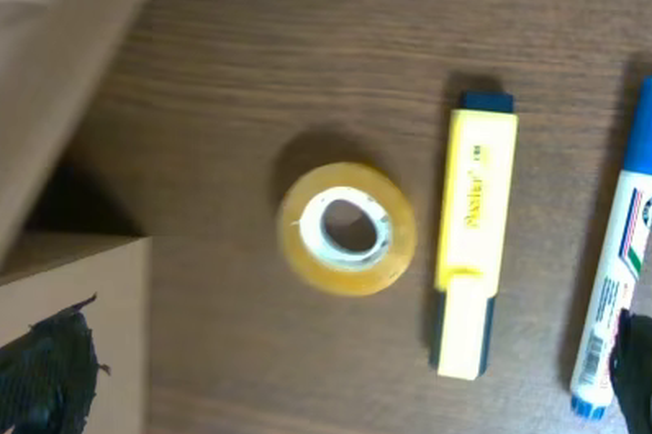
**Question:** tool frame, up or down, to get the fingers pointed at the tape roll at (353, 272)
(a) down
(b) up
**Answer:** a

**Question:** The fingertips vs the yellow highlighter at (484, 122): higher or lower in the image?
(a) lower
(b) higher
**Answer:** a

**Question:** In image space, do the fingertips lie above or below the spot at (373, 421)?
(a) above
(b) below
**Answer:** a

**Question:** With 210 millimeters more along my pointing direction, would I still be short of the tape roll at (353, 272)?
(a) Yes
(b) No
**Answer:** b

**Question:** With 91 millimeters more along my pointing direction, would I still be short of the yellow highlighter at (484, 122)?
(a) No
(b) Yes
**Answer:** b

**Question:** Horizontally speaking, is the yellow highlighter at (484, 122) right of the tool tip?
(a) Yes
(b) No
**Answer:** a

